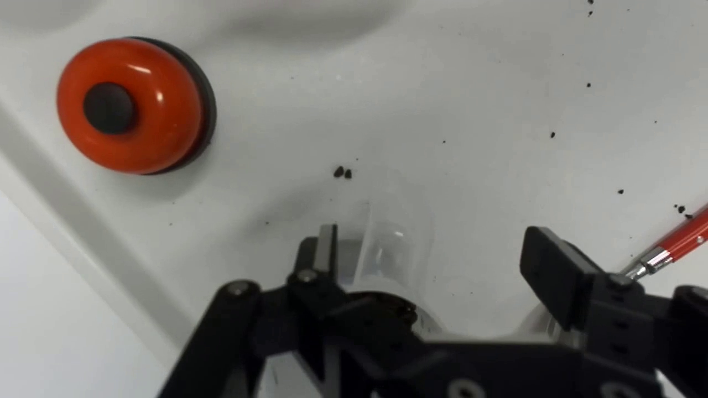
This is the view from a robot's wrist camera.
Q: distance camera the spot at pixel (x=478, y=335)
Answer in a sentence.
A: In camera coordinates, the spot at pixel (x=478, y=335) has a depth of 26.7 centimeters.
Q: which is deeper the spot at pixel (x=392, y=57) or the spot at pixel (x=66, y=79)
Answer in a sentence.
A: Comparing how far the spot at pixel (x=392, y=57) and the spot at pixel (x=66, y=79) are from the camera, the farther is the spot at pixel (x=392, y=57).
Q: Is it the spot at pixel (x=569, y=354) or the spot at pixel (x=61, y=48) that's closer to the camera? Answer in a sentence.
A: Between the spot at pixel (x=569, y=354) and the spot at pixel (x=61, y=48), the one closer to the camera is the spot at pixel (x=569, y=354).
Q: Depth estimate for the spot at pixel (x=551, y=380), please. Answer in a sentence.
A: From the viewpoint of this photo, the spot at pixel (x=551, y=380) is 8.6 centimeters away.
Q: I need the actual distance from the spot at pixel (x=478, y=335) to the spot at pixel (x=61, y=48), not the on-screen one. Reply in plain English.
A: Straight-line distance, the spot at pixel (x=478, y=335) to the spot at pixel (x=61, y=48): 29.6 centimeters.
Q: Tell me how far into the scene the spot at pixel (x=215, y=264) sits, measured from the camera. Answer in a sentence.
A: Seen from the camera, the spot at pixel (x=215, y=264) lies at a depth of 24.5 centimeters.
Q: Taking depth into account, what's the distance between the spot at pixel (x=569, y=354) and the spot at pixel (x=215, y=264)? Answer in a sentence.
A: The distance of the spot at pixel (x=569, y=354) from the spot at pixel (x=215, y=264) is about 20.2 centimeters.
